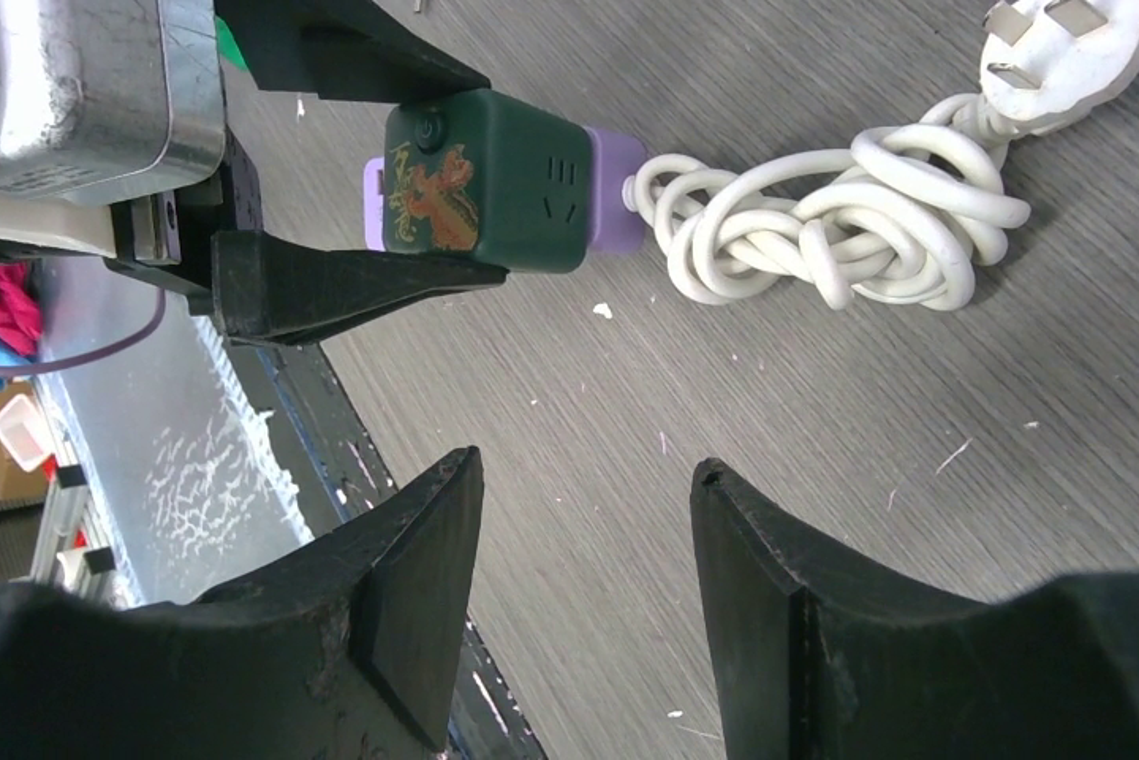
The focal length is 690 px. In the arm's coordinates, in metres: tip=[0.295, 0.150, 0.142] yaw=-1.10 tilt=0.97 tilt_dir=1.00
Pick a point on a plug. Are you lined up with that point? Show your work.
Plug: at (1068, 46)
Spot straight below the gripper: (798, 412)
Error right in the image ≈ 0.082 m
Error up in the image ≈ 0.096 m
Image right, in the arm's axes = (cos(yaw), sin(yaw)) = (cos(-1.10), sin(-1.10)) = (0.454, -0.891)
Image up, in the arm's axes = (-sin(yaw), cos(yaw)) = (0.891, 0.454)
Move = error right * image right + error up * image up = 0.082 * (0.454, -0.891) + 0.096 * (0.891, 0.454) = (0.123, -0.029) m
Goal = tip + move = (0.295, 0.150) + (0.123, -0.029) = (0.418, 0.121) m
Distance to move = sqrt(0.123^2 + (-0.029)^2) = 0.126 m
Lined up (within 0.02 m)? 0.126 >= 0.02, so no
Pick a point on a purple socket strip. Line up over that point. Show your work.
Purple socket strip: at (617, 228)
Spot straight below the gripper: (798, 412)
Error right in the image ≈ -0.071 m
Error up in the image ≈ 0.073 m
Image right, in the arm's axes = (cos(yaw), sin(yaw)) = (cos(-1.10), sin(-1.10)) = (0.454, -0.891)
Image up, in the arm's axes = (-sin(yaw), cos(yaw)) = (0.891, 0.454)
Move = error right * image right + error up * image up = -0.071 * (0.454, -0.891) + 0.073 * (0.891, 0.454) = (0.033, 0.096) m
Goal = tip + move = (0.295, 0.150) + (0.033, 0.096) = (0.328, 0.246) m
Distance to move = sqrt(0.033^2 + 0.096^2) = 0.102 m
Lined up before the move (within 0.02 m)? 0.102 >= 0.02, so no
